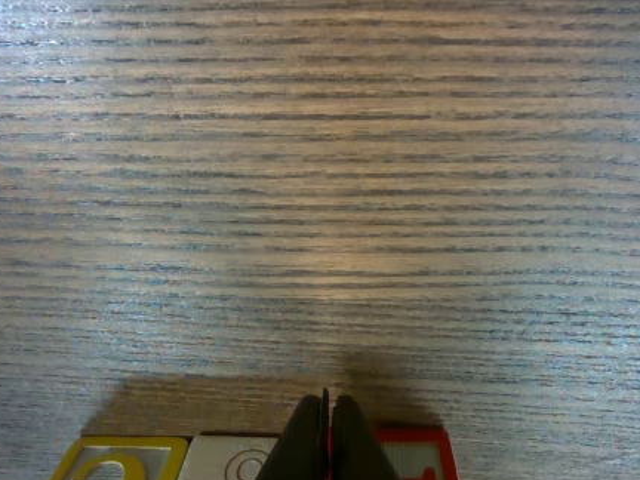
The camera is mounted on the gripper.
Which of the spot at (627, 412) or the spot at (94, 100) is the shorter distance from the camera?

spot at (94, 100)

For this photo, is the spot at (110, 178) or the spot at (114, 384) closer to the camera?

spot at (110, 178)

What's the z-distance of the spot at (458, 245) from the camera (inches)? Number only.

3.5

how far away is the spot at (547, 184) from the camera in this shot
(in inches) Number only.

3.3

Is the gap between the camera and the spot at (126, 191) smaller than 1.6 inches? Return a boolean.

false

